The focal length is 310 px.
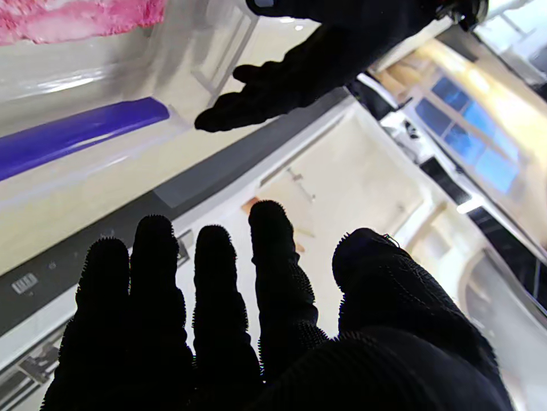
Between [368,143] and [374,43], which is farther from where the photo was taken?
[368,143]

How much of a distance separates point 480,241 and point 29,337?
105.7 centimetres

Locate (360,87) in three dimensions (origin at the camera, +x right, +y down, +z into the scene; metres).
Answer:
(0.334, -0.460, 1.263)

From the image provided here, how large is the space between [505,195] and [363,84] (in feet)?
2.32

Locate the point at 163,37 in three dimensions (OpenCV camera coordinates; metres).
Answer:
(-0.090, -0.137, 0.246)

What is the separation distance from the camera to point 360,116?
921mm

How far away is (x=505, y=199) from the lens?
1309 mm

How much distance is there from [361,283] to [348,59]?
17.8 cm

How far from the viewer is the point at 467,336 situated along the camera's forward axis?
0.07 metres

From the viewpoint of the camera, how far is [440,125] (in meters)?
1.35

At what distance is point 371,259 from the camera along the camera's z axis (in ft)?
0.27

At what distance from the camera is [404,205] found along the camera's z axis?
0.86 metres

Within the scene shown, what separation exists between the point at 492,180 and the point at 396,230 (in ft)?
2.51

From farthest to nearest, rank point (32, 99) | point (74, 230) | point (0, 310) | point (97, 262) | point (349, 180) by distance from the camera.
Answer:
point (349, 180) > point (74, 230) > point (0, 310) > point (32, 99) > point (97, 262)

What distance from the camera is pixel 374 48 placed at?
8.27 inches

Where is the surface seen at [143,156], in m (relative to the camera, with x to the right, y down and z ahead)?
(-0.169, -0.064, 0.387)

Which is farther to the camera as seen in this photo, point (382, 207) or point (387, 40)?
point (382, 207)

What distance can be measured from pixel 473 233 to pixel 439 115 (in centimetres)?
64.0

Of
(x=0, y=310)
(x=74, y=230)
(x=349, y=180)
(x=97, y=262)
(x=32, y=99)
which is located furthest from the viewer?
(x=349, y=180)

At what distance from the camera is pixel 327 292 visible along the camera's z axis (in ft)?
2.17

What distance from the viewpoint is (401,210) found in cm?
84.8

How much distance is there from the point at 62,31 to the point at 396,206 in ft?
2.69

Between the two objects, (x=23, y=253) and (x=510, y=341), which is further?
(x=510, y=341)
